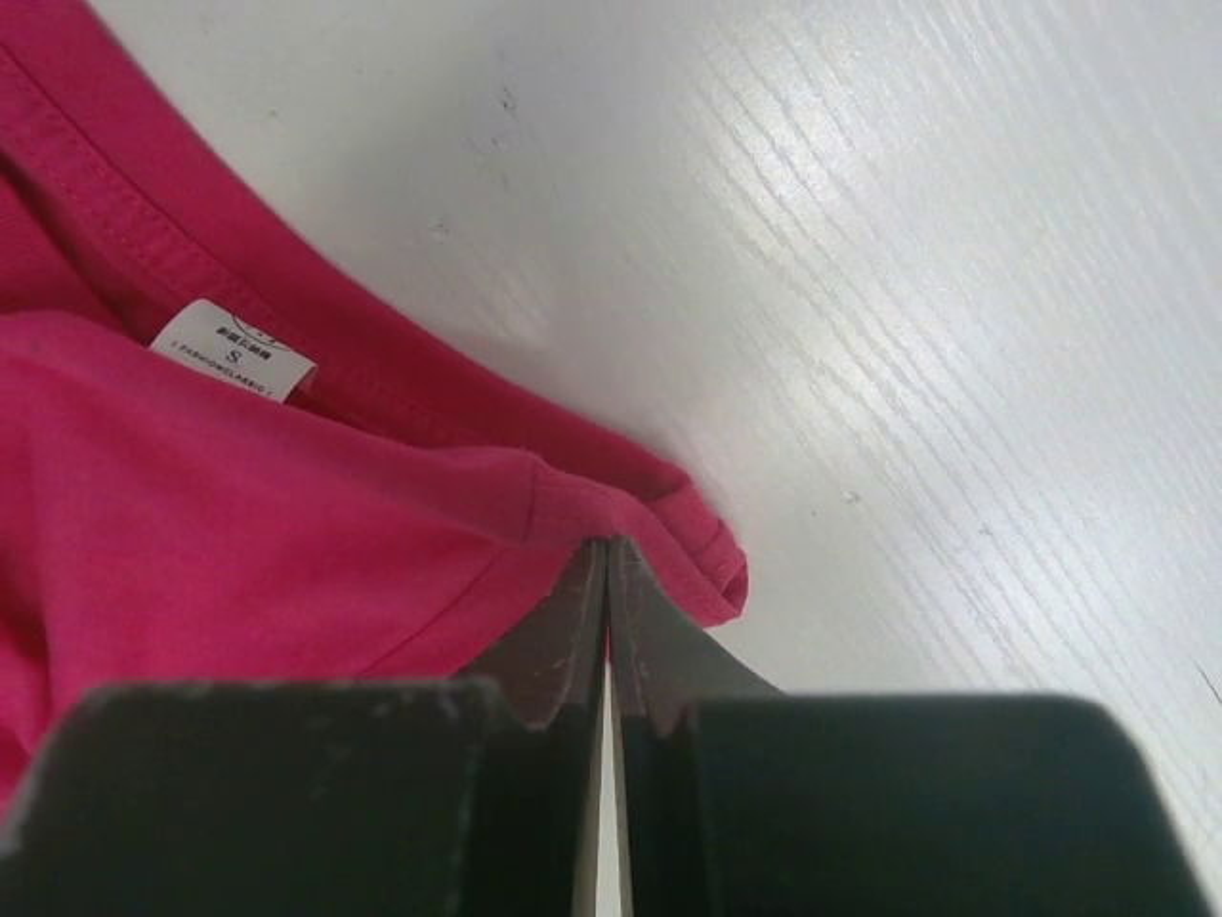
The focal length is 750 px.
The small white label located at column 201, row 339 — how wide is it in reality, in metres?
Looks like 0.012 m.

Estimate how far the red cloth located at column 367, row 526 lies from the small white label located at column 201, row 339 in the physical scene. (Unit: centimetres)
Just about 5.0 cm.

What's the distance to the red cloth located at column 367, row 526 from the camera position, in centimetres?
The camera is 16.2 cm from the red cloth located at column 367, row 526.

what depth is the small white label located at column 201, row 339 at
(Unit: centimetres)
About 14.9 cm from the camera.

